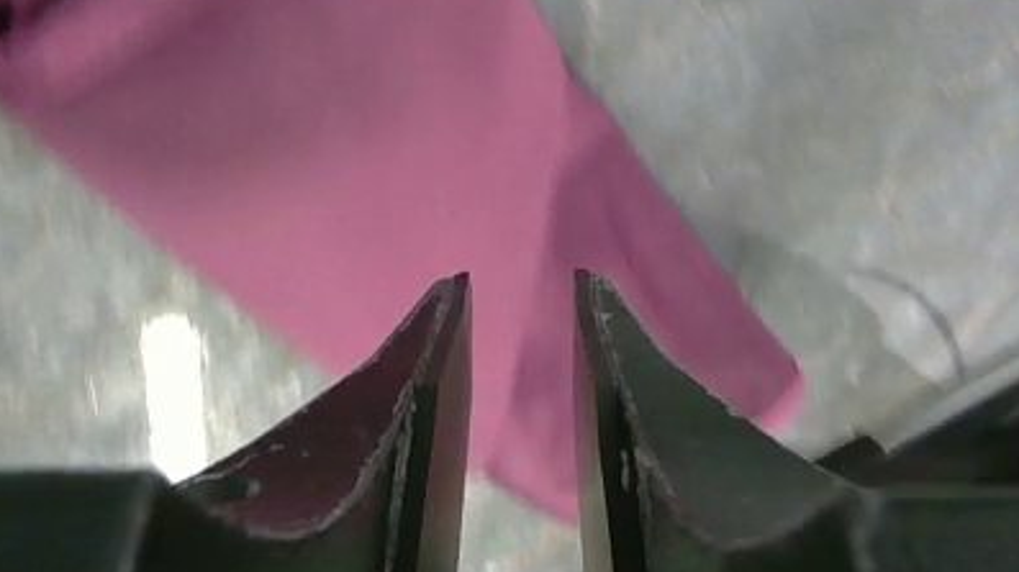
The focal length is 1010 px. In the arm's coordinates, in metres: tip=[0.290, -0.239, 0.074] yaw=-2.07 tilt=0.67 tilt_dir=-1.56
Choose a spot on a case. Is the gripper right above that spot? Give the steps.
Case: at (340, 67)
Spot straight below the gripper: (340, 130)
Gap right in the picture: about 0.001 m
Gap up in the picture: about 0.013 m
Picture right, in the arm's axes = (cos(yaw), sin(yaw)) = (cos(-2.07), sin(-2.07)) = (-0.479, -0.878)
Picture up, in the arm's axes = (-sin(yaw), cos(yaw)) = (0.878, -0.479)
Move = gap right * picture right + gap up * picture up = 0.001 * (-0.479, -0.878) + 0.013 * (0.878, -0.479) = (0.011, -0.007) m
New position = tip + move = (0.290, -0.239) + (0.011, -0.007) = (0.301, -0.246) m
Distance to move = sqrt(0.011^2 + (-0.007)^2) = 0.013 m
Lined up (within 0.02 m)? 0.013 < 0.02, so yes
